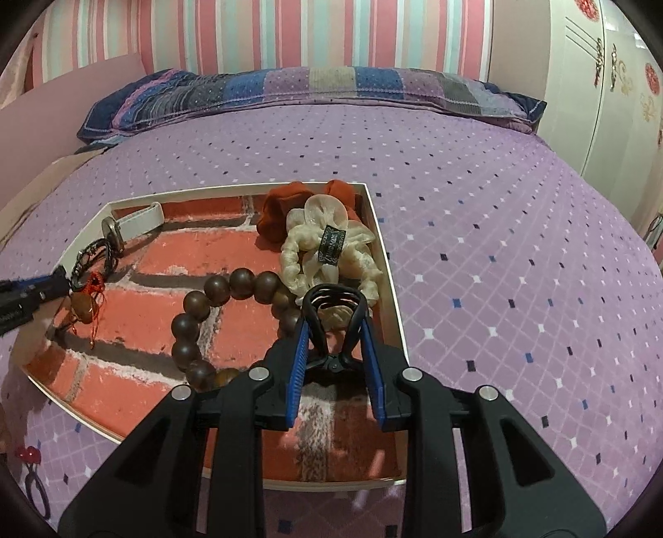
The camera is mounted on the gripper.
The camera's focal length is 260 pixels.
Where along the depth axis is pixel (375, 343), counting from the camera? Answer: Maybe 94 millimetres.
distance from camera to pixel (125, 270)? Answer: 195 millimetres or so.
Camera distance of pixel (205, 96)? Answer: Its depth is about 752 millimetres.
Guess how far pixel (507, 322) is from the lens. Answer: Pixel (507, 322) sits about 159 millimetres away.
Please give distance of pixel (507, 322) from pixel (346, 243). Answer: Best guess: 139 millimetres.
